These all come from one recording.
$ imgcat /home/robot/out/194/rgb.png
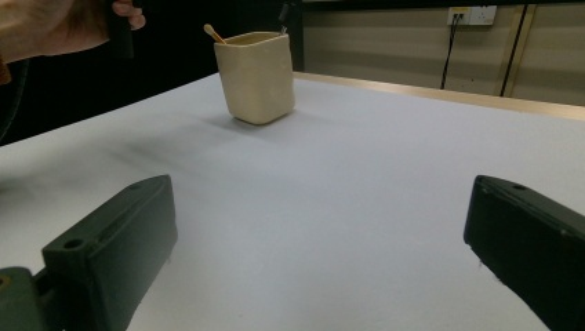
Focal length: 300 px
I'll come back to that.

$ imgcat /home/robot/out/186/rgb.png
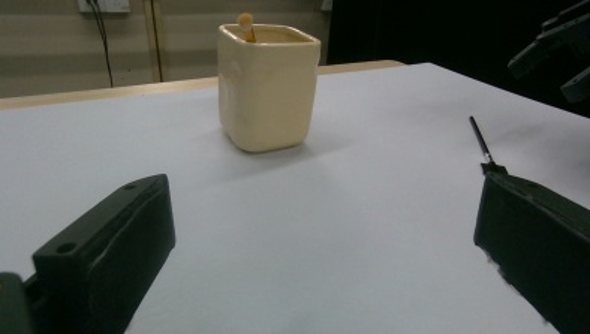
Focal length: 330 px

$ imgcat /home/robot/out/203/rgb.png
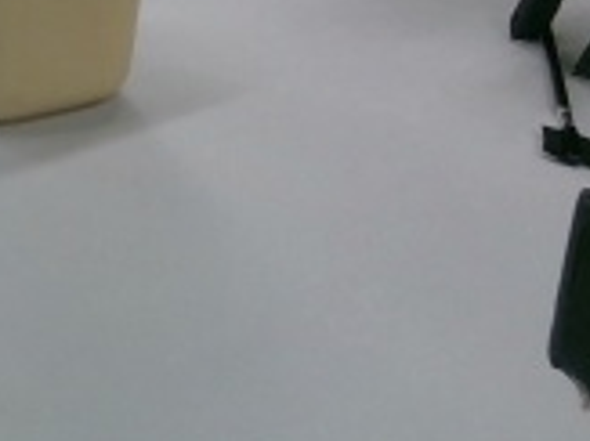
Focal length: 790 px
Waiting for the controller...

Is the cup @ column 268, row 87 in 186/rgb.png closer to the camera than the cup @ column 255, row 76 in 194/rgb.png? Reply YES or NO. YES.
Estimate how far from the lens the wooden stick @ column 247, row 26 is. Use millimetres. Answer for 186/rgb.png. 254
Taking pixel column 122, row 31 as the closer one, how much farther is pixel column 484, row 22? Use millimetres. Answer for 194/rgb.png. 851
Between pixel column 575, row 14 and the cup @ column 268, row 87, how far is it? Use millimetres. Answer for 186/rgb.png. 353
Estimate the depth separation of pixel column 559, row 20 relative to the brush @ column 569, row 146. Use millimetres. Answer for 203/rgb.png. 142
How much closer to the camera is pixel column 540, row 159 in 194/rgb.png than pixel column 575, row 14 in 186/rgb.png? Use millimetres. 73
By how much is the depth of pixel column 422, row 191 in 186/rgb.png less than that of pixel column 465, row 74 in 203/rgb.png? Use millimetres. 125
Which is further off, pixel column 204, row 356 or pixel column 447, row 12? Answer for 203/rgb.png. pixel column 447, row 12
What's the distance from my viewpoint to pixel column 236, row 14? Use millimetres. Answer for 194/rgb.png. 1011
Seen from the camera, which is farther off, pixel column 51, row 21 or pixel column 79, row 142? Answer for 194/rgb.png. pixel column 79, row 142
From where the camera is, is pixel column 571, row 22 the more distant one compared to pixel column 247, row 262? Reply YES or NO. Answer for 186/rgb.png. YES.
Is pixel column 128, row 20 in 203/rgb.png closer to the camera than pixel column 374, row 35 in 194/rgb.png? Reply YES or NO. YES.
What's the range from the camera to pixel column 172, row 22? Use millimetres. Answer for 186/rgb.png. 1372
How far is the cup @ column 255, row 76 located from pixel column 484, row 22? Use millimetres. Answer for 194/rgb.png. 1236
